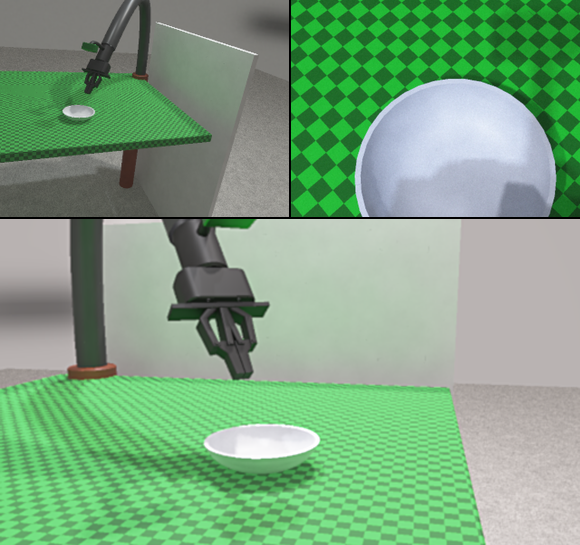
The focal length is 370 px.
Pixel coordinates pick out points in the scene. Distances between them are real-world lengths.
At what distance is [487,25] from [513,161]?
101 mm

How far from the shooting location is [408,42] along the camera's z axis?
0.858 feet

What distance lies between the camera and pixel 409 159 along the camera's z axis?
0.740 ft

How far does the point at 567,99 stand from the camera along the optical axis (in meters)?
0.238

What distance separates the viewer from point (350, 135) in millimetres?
238

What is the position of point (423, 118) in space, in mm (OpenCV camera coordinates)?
(-7, 6, 229)

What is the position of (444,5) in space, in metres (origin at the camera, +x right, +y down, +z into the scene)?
(0.007, -0.075, 0.272)

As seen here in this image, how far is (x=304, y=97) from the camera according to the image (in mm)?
250

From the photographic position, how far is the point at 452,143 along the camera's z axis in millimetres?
228

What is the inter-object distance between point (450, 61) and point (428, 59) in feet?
0.050

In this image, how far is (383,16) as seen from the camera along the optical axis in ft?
0.889

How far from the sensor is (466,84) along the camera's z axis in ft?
0.719

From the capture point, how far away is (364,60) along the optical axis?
0.258m

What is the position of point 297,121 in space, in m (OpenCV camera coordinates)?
(-0.087, 0.008, 0.244)
